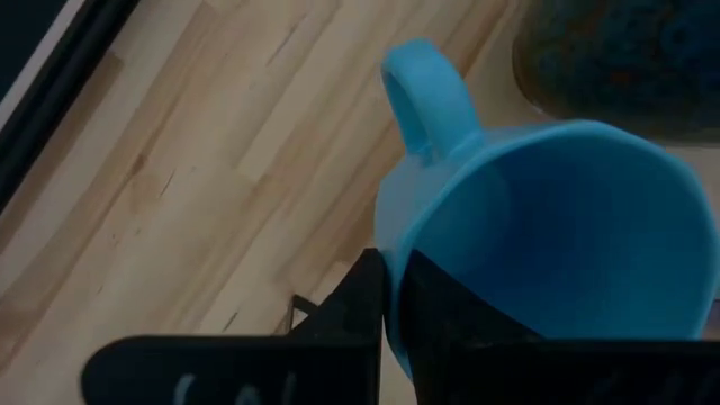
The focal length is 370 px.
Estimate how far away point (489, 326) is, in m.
0.06
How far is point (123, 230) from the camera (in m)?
0.30
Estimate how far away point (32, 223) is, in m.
0.29
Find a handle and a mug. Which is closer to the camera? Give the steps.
Handle: pixel (431, 101), depth ≈ 9.1 cm
Mug: pixel (554, 209), depth ≈ 13.2 cm
Comparison: 9.1 < 13.2
Closer to the camera: handle
